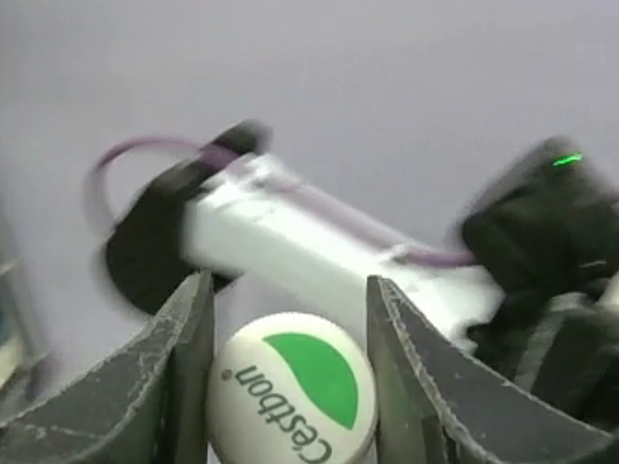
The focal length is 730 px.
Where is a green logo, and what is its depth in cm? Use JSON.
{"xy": [328, 373], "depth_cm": 12.7}
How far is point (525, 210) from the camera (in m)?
0.325
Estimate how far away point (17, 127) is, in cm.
81.1
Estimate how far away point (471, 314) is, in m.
0.383
